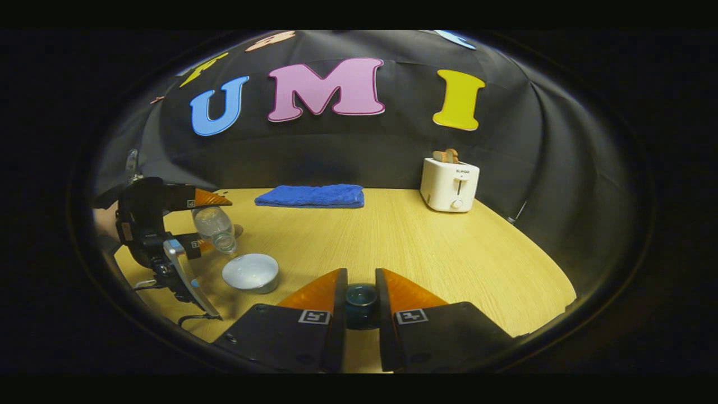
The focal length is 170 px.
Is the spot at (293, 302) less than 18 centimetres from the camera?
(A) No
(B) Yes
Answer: (B)
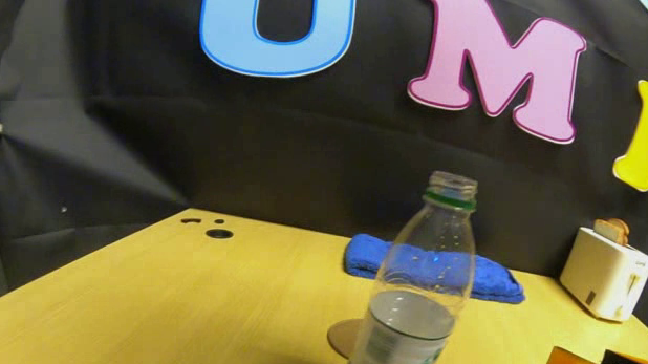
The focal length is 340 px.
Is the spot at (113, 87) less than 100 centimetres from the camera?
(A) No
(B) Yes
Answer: (B)
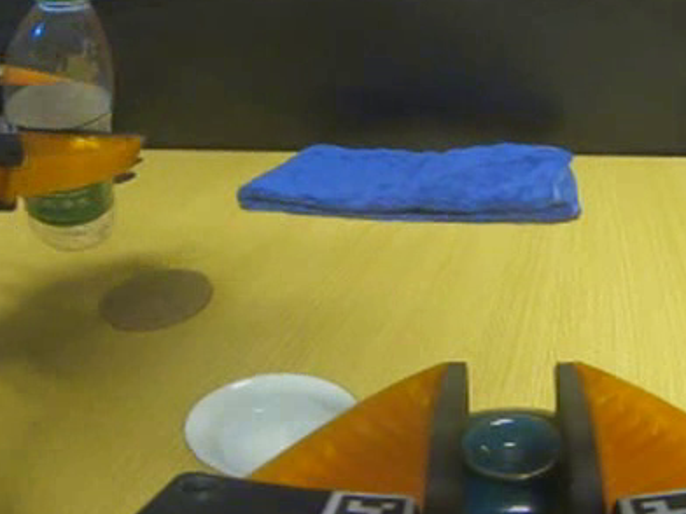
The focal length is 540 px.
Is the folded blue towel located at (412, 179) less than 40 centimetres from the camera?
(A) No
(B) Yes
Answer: (A)
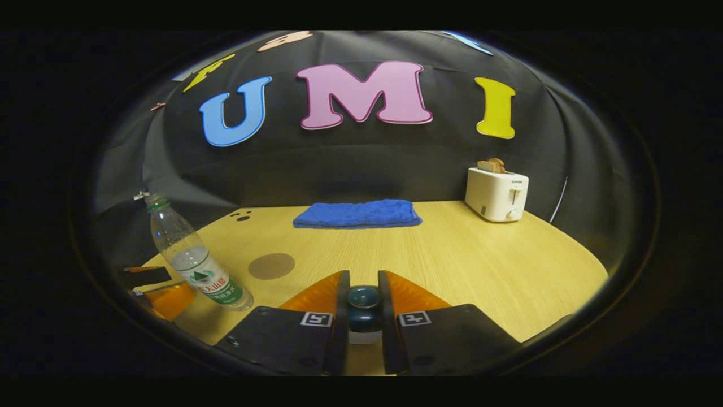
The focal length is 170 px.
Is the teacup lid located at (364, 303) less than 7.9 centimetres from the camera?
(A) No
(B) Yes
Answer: (A)
